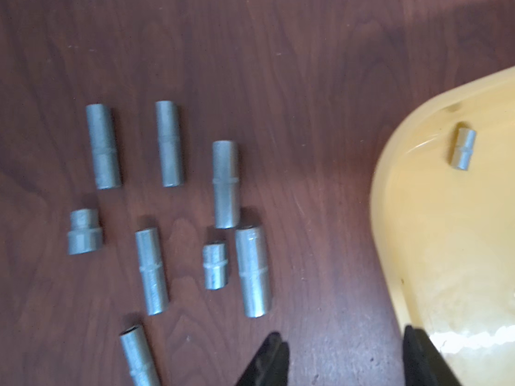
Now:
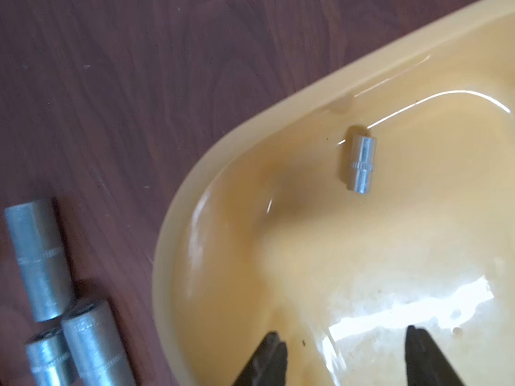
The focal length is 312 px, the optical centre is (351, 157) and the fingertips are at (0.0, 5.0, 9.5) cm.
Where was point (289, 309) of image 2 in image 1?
[397, 251]
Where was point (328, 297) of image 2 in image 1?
[425, 248]
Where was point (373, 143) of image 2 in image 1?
[474, 135]
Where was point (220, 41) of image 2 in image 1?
[372, 50]
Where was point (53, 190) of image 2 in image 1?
[236, 137]
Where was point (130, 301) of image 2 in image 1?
[275, 229]
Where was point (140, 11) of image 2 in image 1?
[321, 22]
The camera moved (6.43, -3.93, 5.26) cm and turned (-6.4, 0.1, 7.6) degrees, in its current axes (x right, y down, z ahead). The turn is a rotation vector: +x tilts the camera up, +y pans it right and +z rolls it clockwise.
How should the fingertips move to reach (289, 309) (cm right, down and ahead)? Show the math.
In image 1: (397, 251)
Lens distortion: small
Corrected for the turn = (397, 251) rotated by (6.4, -0.1, -7.6) degrees = (405, 208)
Disparity in x = 405 - 289 = 116 px
Pixels from centre = 405 - 351 = 54 px
Depth = (focal length × move right - pixels from centre × move ahead) / disparity = (312 × 6.43 - 54 × 5.26) / 116 = (2006.16 - 284.04) / 116 = 1722.12 / 116 = 14.8 cm
Right of the camera ≈ -3.0 cm
Down from the camera ≈ 6.8 cm
Offset = (right, down, depth) - fingertips = (-3.0, 6.8, 14.8) - (0.0, 5.0, 9.5) = (-3.0, 1.8, 5.3) cm
Between the fingers? no
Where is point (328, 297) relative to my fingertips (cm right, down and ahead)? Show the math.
In image 1: (425, 248)
Lens distortion: small
Corrected for the turn = (425, 248) rotated by (6.4, -0.1, -7.6) degrees = (432, 201)
Disparity in x = 432 - 328 = 104 px
Pixels from centre = 432 - 351 = 81 px
Depth = (focal length × move right - pixels from centre × move ahead) / disparity = (312 × 6.43 - 81 × 5.26) / 104 = (2006.16 - 426.06) / 104 = 1580.1 / 104 = 15.2 cm
Right of the camera ≈ -1.1 cm
Down from the camera ≈ 6.4 cm
Offset = (right, down, depth) - fingertips = (-1.1, 6.4, 15.2) - (0.0, 5.0, 9.5) = (-1.1, 1.4, 5.7) cm
Between the fingers? no
